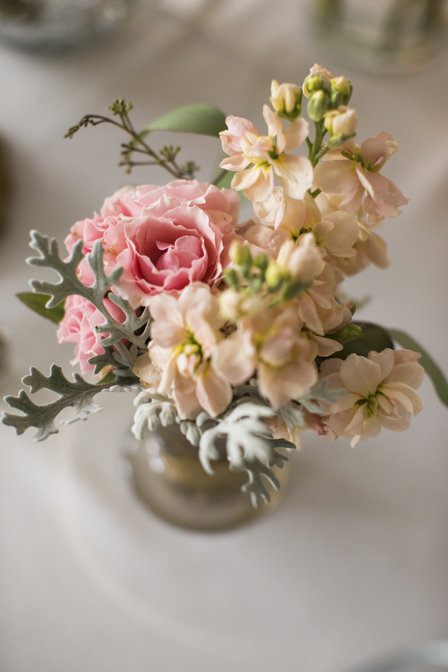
Comparing the green leaf at pixel 190,121 with the cream stock flower at pixel 188,349, the object at greater depth is the green leaf.
Looking at the spot at pixel 0,487 and the silver-green foliage at pixel 88,292, what sits nearer the lens is the silver-green foliage at pixel 88,292.
The range from the camera to the soft pink bloom at pixel 161,237 is 12 in.
The distance from the camera to the spot at pixel 3,514 is 18 in.
The vector from the silver-green foliage at pixel 88,292 to the green leaf at pixel 190,121 has a length of 4 in.
The spot at pixel 50,577 lies at roughly 17 in from the camera.
The cream stock flower at pixel 188,349 lies at a distance from the spot at pixel 3,514 of about 9 in.
Between the soft pink bloom at pixel 161,237 and the spot at pixel 50,577, the distance is 9 in.
